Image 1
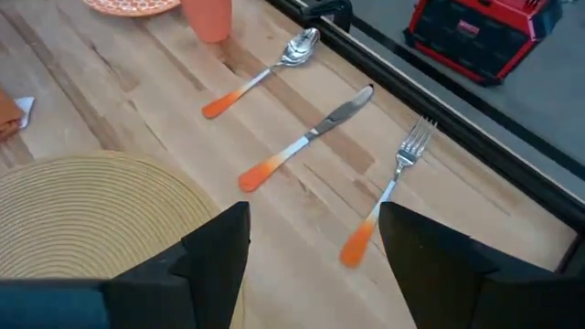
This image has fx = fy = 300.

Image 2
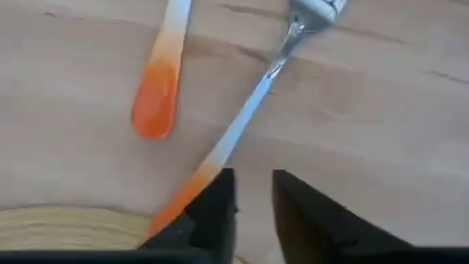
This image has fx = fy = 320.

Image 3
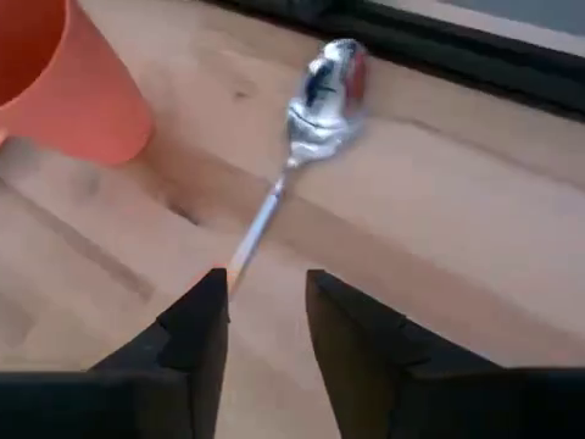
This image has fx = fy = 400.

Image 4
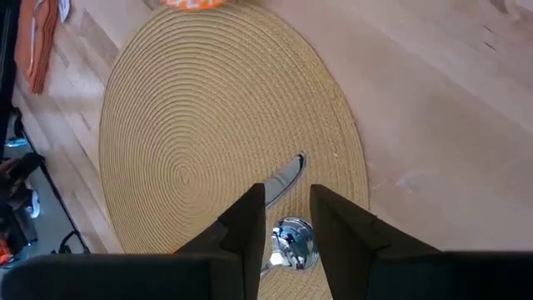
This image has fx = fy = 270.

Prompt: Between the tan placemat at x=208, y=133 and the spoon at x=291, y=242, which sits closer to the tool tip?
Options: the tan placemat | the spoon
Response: the spoon

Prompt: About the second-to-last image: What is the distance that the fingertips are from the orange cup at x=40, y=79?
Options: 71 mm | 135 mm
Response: 135 mm

